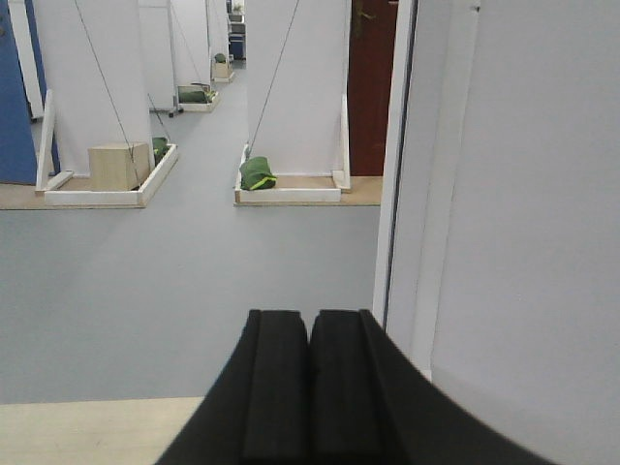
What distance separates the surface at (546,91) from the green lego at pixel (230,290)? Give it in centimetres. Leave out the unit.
not in the image

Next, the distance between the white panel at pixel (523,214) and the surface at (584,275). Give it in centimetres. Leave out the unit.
10

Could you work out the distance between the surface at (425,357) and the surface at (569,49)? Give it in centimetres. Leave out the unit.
40

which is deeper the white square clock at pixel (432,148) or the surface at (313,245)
not in the image

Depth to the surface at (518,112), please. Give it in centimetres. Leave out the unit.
52

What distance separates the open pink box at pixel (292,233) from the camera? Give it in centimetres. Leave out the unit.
not in frame

